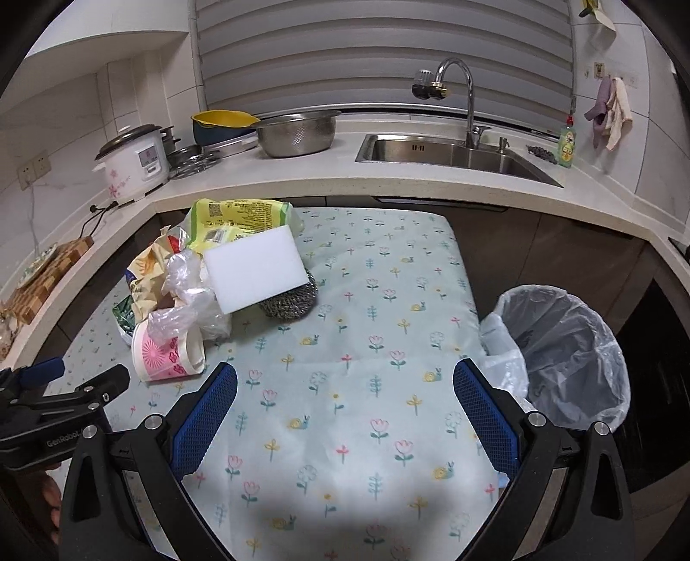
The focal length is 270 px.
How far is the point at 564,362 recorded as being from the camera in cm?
33.5

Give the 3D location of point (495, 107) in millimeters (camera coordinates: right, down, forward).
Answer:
(616, -757, 786)

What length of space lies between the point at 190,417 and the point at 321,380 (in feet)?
0.635

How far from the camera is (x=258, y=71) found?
0.795 m

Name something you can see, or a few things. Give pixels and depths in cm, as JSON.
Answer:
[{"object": "scourer", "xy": [288, 303], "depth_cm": 30.2}]

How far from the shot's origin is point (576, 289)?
1.993 ft

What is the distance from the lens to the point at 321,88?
0.847 metres

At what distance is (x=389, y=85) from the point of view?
2.667 ft

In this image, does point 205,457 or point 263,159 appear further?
point 263,159

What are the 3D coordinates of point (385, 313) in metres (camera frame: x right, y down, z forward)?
(0.046, 0.028, 0.318)

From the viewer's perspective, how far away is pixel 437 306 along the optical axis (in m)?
0.319

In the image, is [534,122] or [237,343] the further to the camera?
[534,122]

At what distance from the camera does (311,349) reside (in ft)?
0.940

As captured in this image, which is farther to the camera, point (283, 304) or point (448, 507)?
point (283, 304)

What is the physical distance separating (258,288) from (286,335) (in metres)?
0.069

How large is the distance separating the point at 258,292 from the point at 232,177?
1.621 ft

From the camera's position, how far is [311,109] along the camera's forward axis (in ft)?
2.990

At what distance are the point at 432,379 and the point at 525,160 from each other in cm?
88.4
